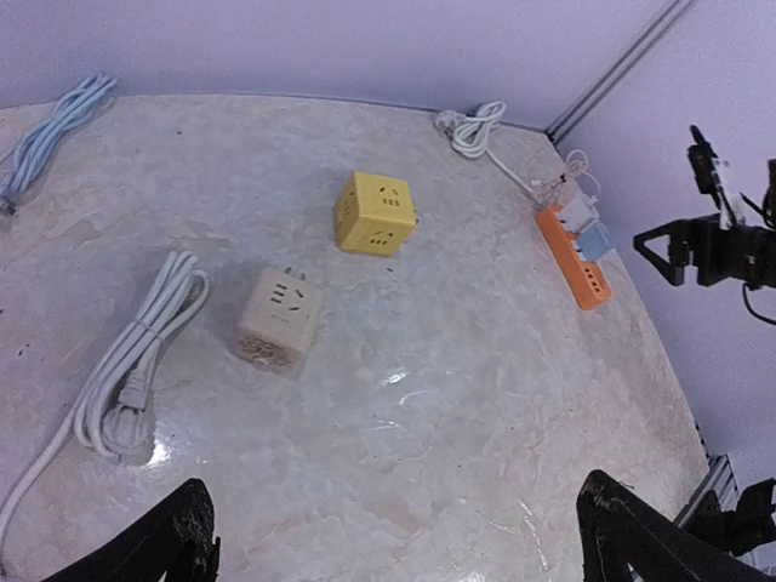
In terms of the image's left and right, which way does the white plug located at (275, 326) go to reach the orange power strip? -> right
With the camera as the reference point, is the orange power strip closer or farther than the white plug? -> farther
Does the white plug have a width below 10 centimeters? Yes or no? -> Yes
